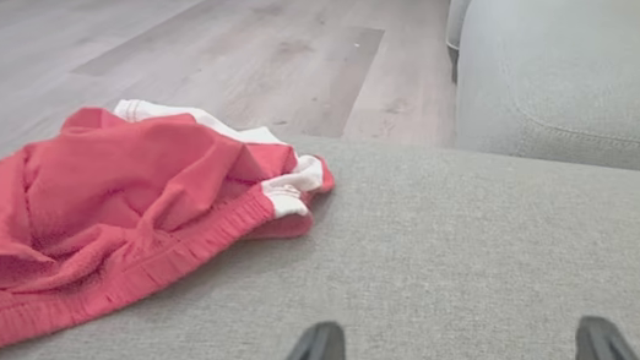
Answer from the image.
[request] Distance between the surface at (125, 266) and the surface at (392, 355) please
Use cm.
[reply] 12.4 cm.
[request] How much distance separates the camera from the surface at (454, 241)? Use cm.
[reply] 33.1 cm.
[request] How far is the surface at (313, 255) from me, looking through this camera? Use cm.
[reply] 31.9 cm.
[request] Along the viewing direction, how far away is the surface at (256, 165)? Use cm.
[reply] 32.7 cm.
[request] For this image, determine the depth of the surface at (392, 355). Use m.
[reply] 0.249 m.
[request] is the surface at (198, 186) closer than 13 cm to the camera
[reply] No.
